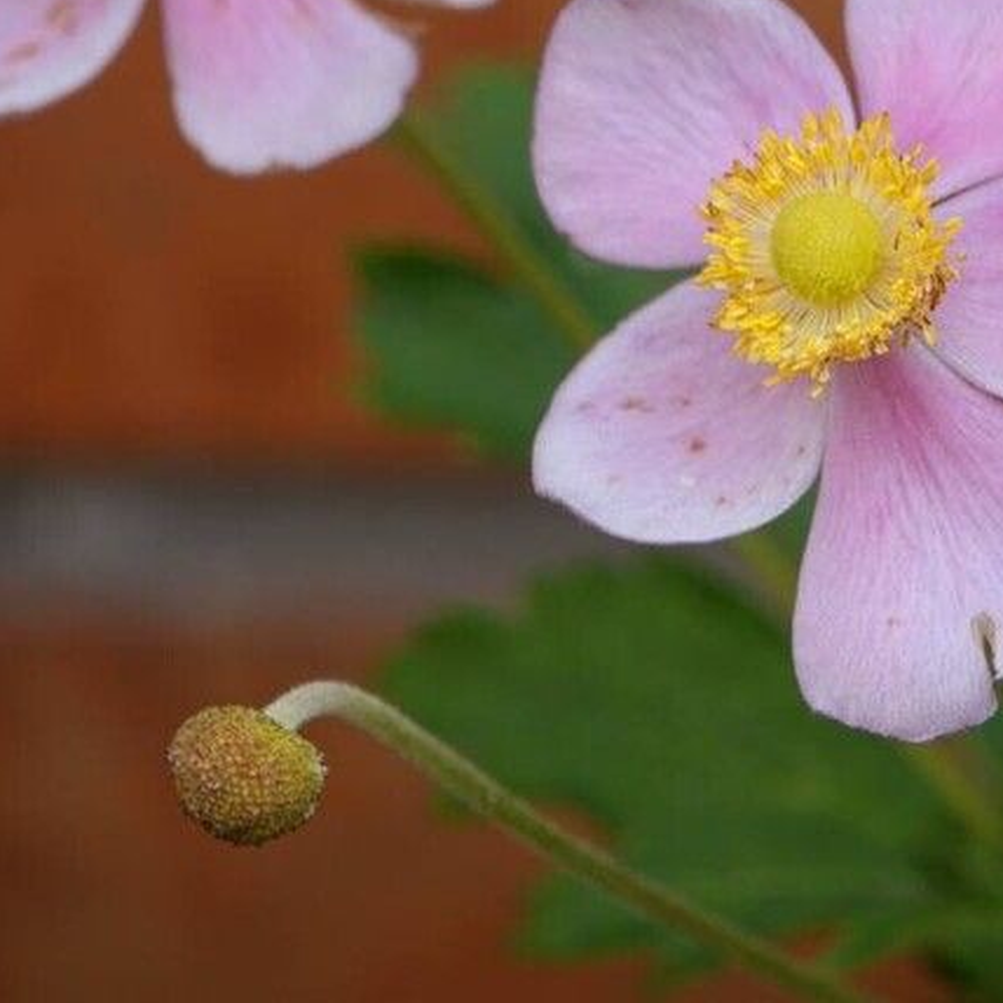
From the look of it, the pink petal at pixel (x=938, y=551) is 11.2 inches from the camera.
From where the picture was taken, the flower center disc at pixel (x=826, y=247) is about 11.6 inches away.
Out of the pink flower at pixel (x=879, y=280) and the green leaf at pixel (x=678, y=758), closest to the camera is the pink flower.
The physical width of the flower center disc at pixel (x=826, y=247) comes out to 0.7 inches.
